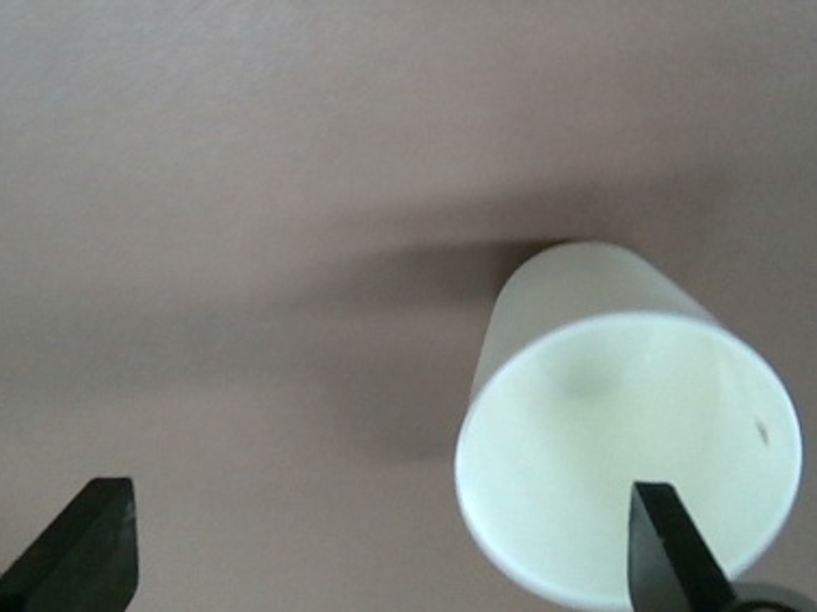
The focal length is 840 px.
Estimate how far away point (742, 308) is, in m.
0.26
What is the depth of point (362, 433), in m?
0.28
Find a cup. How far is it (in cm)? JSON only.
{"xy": [580, 368], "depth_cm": 26.8}
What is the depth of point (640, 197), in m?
0.26
